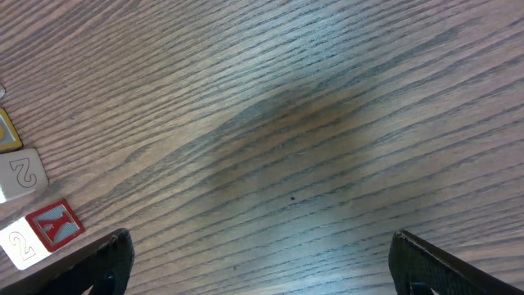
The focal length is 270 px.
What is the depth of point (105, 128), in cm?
17.9
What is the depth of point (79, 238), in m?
0.201
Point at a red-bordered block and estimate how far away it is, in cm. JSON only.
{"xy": [53, 221], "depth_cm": 18.1}
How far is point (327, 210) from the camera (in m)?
0.164
